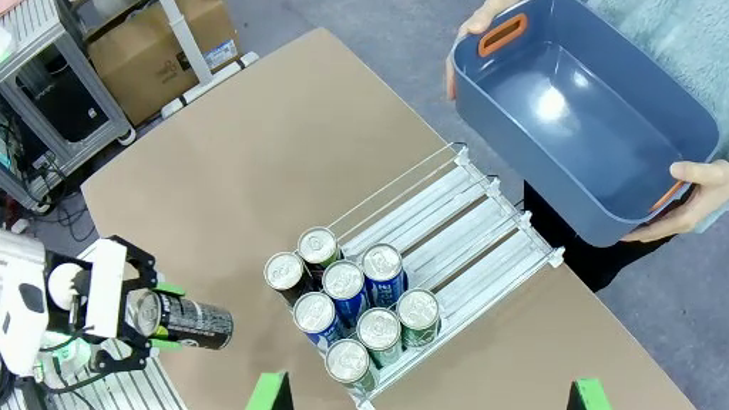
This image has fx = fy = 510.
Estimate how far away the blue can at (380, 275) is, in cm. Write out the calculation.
Real size ≈ 4.5 cm
Edges: (367, 279), (403, 270)
Size in pixels = √((403 - 367)² + (279 - 270)²) = 37 px
Distance = focal length × real size / size in pixels = 510 × 4.5 / 37 = 62.0 cm
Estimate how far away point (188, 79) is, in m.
1.95
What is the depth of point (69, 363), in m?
0.83
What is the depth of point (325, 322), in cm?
59.8
